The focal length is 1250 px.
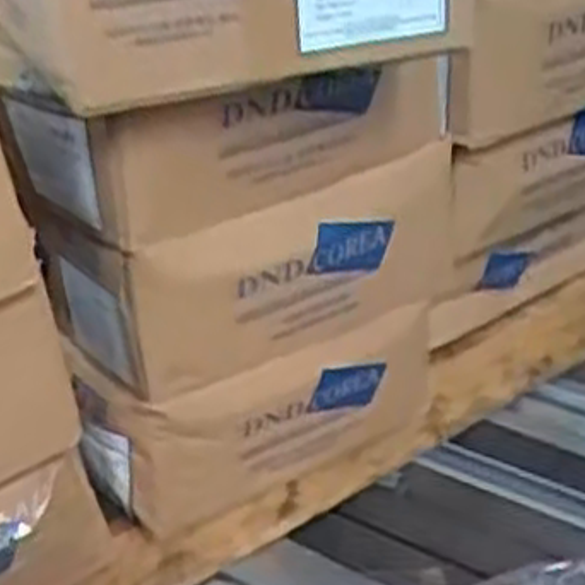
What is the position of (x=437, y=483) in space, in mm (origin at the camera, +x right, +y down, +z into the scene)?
(140, 184, 1197)

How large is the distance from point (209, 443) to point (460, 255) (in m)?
0.327

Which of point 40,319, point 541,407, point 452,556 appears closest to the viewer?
point 40,319

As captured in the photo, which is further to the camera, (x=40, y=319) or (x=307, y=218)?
(x=307, y=218)

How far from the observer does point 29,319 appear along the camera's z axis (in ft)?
2.593

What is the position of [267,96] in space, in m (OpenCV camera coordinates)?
(-0.017, -0.131, 0.858)

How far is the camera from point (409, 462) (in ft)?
3.983

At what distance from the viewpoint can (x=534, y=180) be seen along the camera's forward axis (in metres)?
1.157

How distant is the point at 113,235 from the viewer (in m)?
0.860

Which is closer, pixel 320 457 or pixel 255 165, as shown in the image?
pixel 255 165

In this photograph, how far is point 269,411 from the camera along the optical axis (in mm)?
974

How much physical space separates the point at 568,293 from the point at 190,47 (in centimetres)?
69.9

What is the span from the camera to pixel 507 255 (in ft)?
3.995

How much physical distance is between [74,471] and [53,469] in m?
0.032

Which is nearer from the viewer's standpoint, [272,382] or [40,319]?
[40,319]

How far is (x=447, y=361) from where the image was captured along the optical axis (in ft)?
3.948

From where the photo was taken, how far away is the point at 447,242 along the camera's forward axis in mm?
1115

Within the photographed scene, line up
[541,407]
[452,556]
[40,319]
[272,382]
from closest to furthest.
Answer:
[40,319]
[272,382]
[452,556]
[541,407]

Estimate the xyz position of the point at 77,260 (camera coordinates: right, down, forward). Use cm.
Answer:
(-16.0, -2.3, 93.3)

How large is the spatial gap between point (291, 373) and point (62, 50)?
35.0 centimetres

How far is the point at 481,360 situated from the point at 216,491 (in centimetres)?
36.5

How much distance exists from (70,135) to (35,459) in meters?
0.221

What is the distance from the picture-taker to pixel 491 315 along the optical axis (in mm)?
1246
